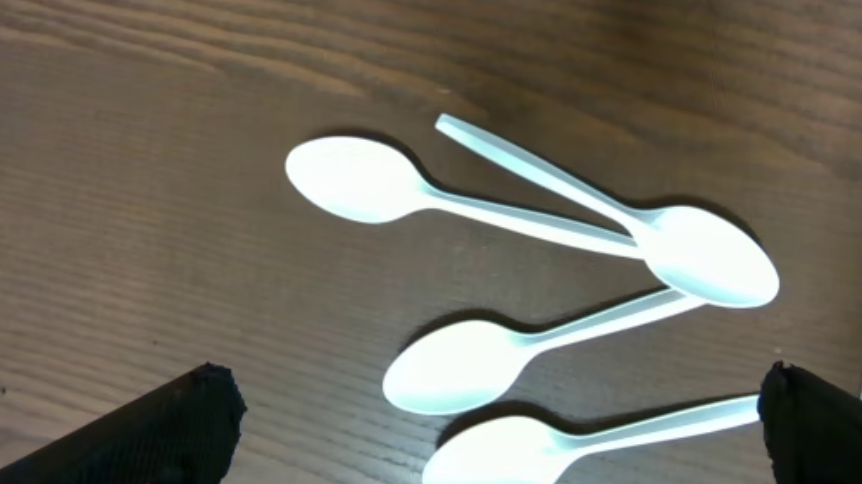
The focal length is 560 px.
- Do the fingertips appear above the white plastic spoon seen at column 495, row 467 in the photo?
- yes
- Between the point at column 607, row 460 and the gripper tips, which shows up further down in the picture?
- the point at column 607, row 460
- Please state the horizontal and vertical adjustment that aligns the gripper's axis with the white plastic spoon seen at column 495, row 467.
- 1 millimetre to the right; 143 millimetres down
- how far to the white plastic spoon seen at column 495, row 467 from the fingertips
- approx. 173 millimetres
